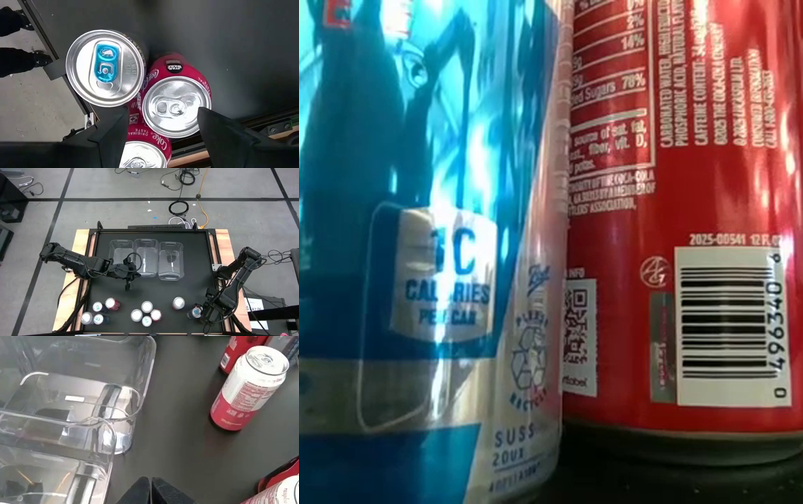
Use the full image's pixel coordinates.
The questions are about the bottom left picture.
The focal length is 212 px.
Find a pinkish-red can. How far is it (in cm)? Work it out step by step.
Position in the image: (246, 387)
Endpoints: (230, 373), (265, 403)
Size in the image = √((265 − 230)² + (403 − 373)²) = 46 px
Real size ≈ 6.4 cm
Distance from the camera = focal length × real size / size in the image = 212 × 6.4 / 46 = 29.5 cm
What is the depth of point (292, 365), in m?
0.46
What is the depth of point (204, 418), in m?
0.37
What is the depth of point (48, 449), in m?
0.33
